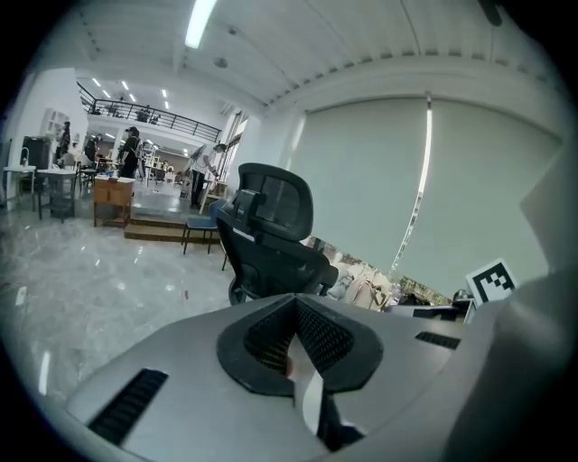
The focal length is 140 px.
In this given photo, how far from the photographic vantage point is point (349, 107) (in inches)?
51.74

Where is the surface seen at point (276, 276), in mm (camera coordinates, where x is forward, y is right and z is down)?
(562, -67, 203)

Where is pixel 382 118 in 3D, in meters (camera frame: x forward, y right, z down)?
(1.042, 0.947, -1.168)

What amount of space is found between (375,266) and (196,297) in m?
1.650

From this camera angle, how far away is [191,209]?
257.9 centimetres

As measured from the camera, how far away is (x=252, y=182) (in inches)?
15.80

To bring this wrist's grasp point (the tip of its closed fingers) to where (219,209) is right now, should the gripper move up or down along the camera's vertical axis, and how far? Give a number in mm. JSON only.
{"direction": "up", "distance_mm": 130}

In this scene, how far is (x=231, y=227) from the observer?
56.1 cm

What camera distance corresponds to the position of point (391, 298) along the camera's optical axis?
2.960 feet

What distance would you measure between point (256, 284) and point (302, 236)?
0.461 metres

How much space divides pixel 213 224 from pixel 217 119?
16.773 ft

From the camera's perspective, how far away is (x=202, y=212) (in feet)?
8.513

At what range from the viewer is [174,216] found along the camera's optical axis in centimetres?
208.9

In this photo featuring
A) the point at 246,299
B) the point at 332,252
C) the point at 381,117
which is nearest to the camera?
the point at 246,299

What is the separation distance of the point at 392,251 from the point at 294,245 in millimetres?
1043

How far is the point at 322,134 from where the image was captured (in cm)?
159.7

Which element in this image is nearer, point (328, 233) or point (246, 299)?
point (246, 299)

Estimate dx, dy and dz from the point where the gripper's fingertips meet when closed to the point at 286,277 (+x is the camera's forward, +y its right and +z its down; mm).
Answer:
(420, -31, 141)

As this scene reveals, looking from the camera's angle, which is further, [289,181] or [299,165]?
[299,165]

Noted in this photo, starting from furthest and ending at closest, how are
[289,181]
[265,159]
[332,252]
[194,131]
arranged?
[194,131]
[265,159]
[332,252]
[289,181]

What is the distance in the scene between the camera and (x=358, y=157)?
1.243m

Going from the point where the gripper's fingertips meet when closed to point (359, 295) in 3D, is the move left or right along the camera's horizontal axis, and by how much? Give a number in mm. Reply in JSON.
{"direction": "right", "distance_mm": 527}

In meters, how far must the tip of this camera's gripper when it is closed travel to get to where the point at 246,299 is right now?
0.622

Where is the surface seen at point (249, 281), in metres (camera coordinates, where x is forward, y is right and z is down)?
(0.674, -0.224, 0.273)

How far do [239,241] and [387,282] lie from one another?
1.515m

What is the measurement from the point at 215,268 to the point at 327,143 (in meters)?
2.134
